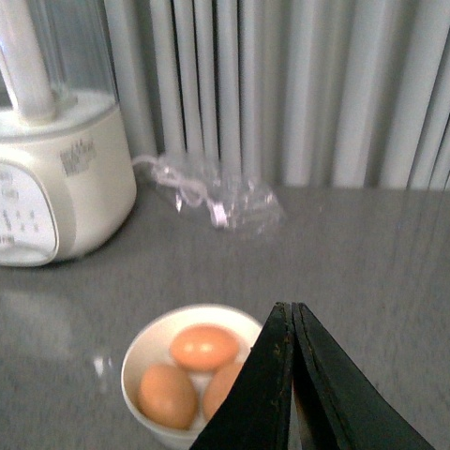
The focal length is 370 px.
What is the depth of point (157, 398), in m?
0.268
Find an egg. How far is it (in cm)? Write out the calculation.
Location: (168, 398)
Edge pixels: (140, 387), (198, 404)
Apparent size = √((198 - 140)² + (404 - 387)²) = 60 px
True size ≈ 4.5 cm
Depth = focal length × true size / apparent size = 370 × 4.5 / 60 = 27.8 cm
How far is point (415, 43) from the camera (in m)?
0.542
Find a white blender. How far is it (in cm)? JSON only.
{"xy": [42, 185], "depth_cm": 38.0}
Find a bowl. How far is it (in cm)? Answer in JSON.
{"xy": [149, 349], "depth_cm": 31.0}
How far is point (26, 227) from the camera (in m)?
0.403
